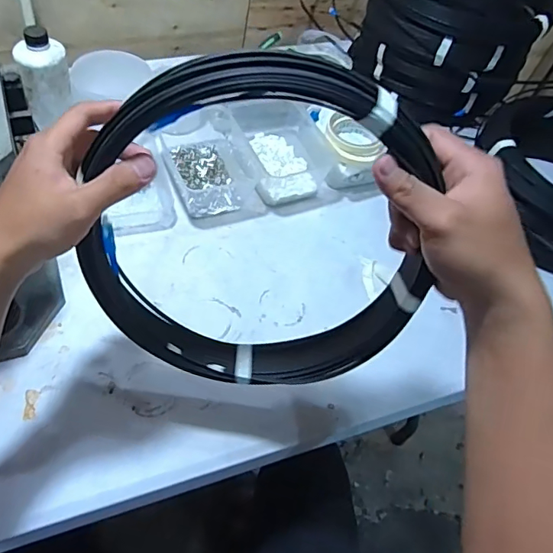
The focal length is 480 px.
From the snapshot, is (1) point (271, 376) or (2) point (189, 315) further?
(2) point (189, 315)

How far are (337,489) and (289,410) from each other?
227 mm

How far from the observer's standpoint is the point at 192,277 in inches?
24.10

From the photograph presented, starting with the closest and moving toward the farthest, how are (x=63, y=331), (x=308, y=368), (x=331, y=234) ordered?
(x=308, y=368), (x=63, y=331), (x=331, y=234)

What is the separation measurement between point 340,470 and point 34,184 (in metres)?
0.592

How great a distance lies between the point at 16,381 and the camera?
47.8 centimetres

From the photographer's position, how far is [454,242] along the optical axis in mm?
314

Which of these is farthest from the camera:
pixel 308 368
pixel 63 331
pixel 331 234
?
pixel 331 234

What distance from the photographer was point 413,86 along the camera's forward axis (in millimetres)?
864

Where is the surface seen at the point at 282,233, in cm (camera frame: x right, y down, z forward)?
(0.0, -6.2, 69.2)

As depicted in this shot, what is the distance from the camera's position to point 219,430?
0.498 meters

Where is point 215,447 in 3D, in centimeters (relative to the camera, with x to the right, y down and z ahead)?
(-6.8, 17.5, 48.4)

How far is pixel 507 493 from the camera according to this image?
1.080ft

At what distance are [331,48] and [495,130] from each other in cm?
34.1

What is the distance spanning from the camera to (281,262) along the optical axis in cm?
66.1

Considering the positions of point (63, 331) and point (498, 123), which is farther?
point (498, 123)

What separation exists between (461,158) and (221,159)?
471 mm

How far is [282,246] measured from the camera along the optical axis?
678mm

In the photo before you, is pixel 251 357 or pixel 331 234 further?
pixel 331 234

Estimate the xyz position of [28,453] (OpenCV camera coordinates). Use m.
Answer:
(-0.248, 0.175, 0.438)

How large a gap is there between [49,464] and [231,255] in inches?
13.39

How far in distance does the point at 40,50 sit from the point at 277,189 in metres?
0.380

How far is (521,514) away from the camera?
0.324m
